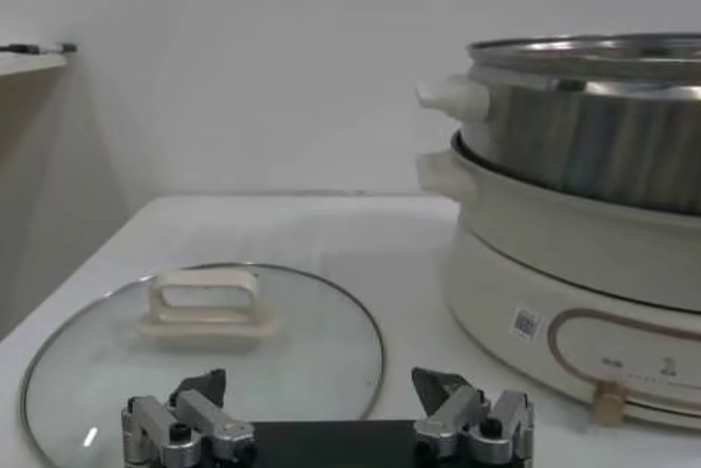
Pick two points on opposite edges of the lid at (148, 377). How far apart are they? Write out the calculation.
Actual size ≈ 28.6 cm
Edge pixels: (20, 414), (370, 314)
Size in the image = √((370 − 20)² + (414 − 314)²) = 364 px
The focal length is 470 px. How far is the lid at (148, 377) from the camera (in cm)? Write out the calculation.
Distance from the camera = focal length × actual size ÷ size in the image = 470 × 28.6 ÷ 364 = 36.9 cm
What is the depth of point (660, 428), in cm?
30.5
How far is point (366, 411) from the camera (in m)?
0.327
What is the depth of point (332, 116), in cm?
66.6
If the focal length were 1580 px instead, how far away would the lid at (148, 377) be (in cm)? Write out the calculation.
Distance from the camera = focal length × actual size ÷ size in the image = 1580 × 28.6 ÷ 364 = 124.1 cm
